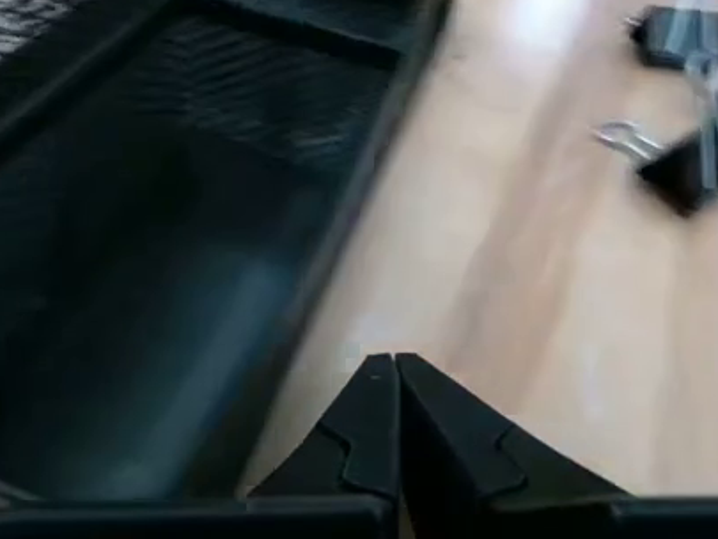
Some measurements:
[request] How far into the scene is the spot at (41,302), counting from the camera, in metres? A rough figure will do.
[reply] About 0.12 metres
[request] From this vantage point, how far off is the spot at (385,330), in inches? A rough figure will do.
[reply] About 5 inches
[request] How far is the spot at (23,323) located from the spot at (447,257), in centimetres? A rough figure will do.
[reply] About 9 centimetres
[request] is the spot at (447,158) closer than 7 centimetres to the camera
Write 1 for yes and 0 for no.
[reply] 0
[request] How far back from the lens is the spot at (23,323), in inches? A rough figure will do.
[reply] About 4 inches
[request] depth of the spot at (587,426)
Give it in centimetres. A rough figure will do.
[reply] About 12 centimetres
